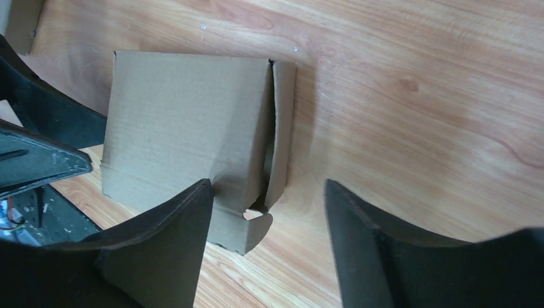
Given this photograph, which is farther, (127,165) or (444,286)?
(127,165)

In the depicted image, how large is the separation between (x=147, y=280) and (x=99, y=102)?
241mm

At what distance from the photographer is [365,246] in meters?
0.084

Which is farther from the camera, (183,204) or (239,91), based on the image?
(239,91)

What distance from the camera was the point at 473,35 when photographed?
118 mm

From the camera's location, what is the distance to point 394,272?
0.212 ft

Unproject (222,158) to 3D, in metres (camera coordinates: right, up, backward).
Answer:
(-0.025, -0.003, -0.150)

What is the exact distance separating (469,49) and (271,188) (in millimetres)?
116

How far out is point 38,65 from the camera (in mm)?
294

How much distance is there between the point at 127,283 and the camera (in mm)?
62

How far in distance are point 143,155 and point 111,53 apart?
0.117m

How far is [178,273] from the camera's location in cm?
9.5

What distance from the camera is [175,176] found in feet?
0.543

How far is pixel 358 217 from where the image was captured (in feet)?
0.297

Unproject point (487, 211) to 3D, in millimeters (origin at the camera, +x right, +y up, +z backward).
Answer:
(106, -29, -133)

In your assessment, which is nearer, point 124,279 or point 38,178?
point 124,279

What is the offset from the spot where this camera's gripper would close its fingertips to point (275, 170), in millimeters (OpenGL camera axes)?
(10, 8, -9)

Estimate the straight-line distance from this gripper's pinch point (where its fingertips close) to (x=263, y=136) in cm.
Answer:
2.6

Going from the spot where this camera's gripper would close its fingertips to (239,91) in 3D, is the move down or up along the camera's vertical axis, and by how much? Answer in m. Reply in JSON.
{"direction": "up", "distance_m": 0.050}

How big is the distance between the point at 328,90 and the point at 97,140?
0.670ft

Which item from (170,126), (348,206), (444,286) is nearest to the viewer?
(444,286)

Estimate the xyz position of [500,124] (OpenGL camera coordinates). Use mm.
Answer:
(103, 13, -122)

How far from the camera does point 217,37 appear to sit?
0.180 m

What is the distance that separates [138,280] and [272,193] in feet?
0.329

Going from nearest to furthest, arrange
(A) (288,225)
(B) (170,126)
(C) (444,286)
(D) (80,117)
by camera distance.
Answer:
1. (C) (444,286)
2. (B) (170,126)
3. (A) (288,225)
4. (D) (80,117)

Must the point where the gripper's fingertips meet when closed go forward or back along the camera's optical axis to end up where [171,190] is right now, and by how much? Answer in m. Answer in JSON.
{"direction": "forward", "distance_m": 0.019}

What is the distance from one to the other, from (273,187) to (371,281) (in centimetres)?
8.7
